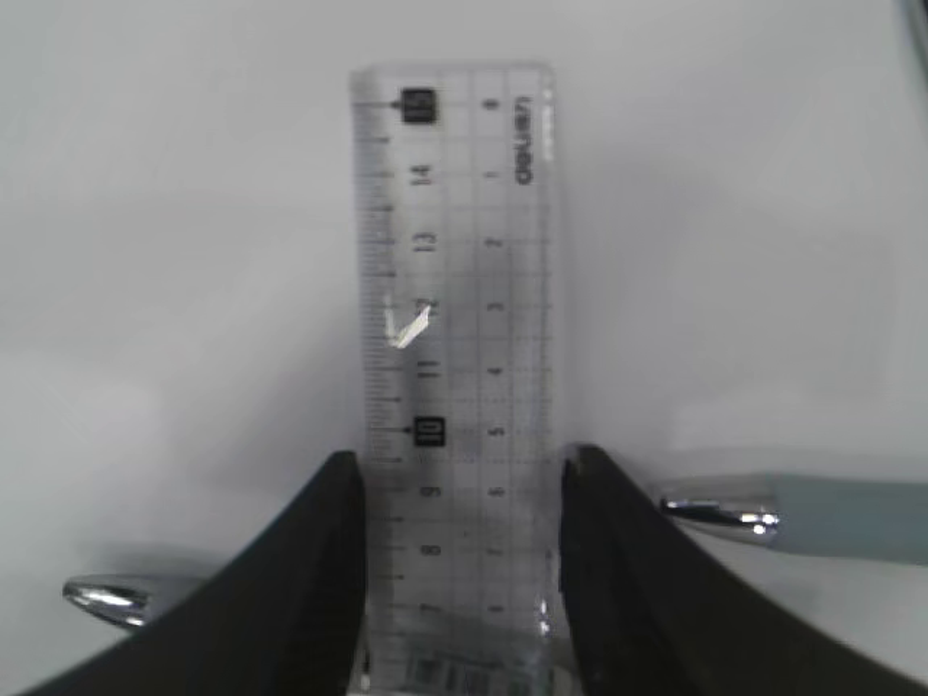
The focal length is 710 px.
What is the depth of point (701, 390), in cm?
11.5
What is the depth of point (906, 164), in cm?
10.5
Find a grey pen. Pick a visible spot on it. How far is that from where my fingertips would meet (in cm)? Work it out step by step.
Where the fingertips would meet: pixel (460, 470), depth: about 12.1 cm
Grey pen: pixel (806, 515), depth: about 11.0 cm
Ahead = object depth - fingertip depth = 11.0 - 12.1 = -1.1 cm
Right of the fingertips: about 5.3 cm
Down from the fingertips: about 0.4 cm
Total distance = sqrt(ahead^2 + right^2 + down^2) = sqrt((-1.1)^2 + 5.3^2 + 0.4^2) = 5.4 cm
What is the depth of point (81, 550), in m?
0.131
